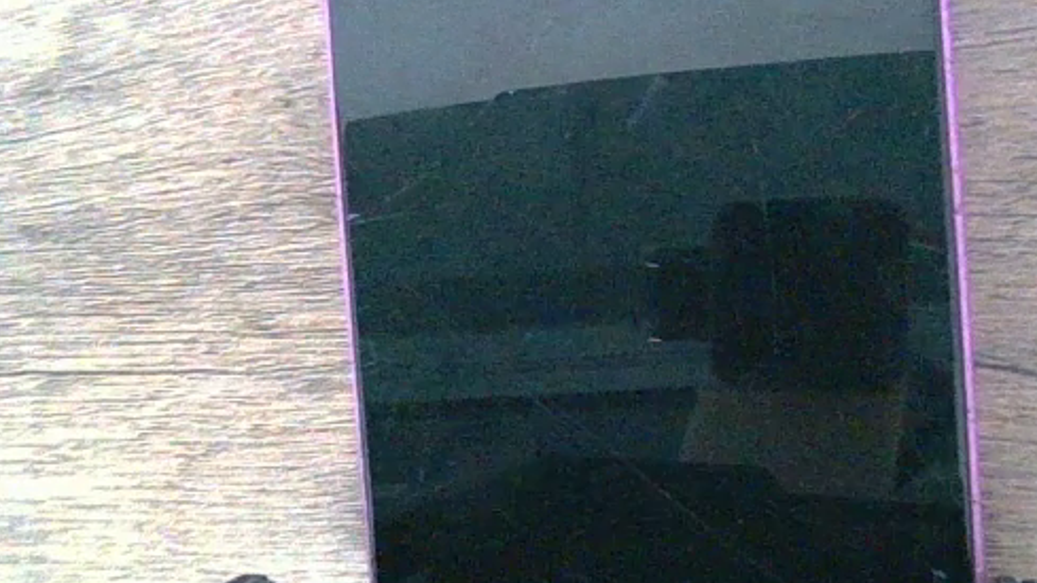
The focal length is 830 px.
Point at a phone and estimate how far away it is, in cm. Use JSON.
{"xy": [639, 56], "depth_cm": 8.9}
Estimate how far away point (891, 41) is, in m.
0.087
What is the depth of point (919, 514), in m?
0.087
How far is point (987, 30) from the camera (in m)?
0.098
